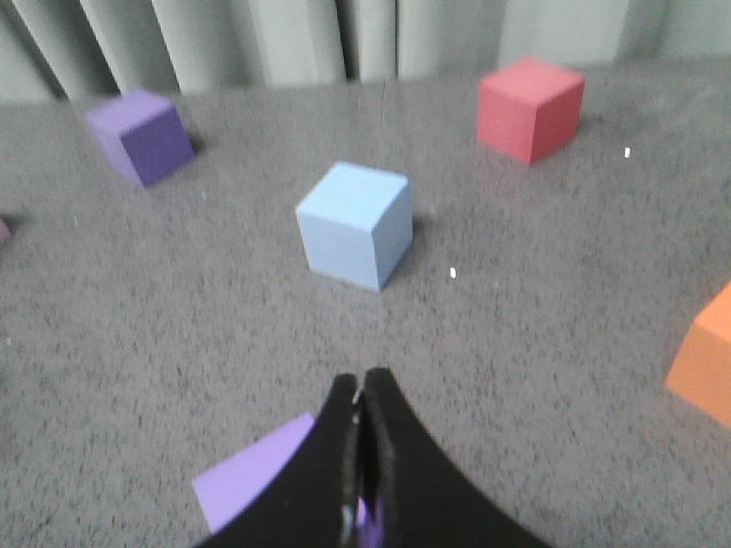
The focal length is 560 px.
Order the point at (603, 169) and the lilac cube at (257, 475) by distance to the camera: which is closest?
The lilac cube at (257, 475)
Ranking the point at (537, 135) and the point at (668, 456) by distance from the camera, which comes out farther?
The point at (537, 135)
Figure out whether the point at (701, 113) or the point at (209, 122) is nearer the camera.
The point at (701, 113)
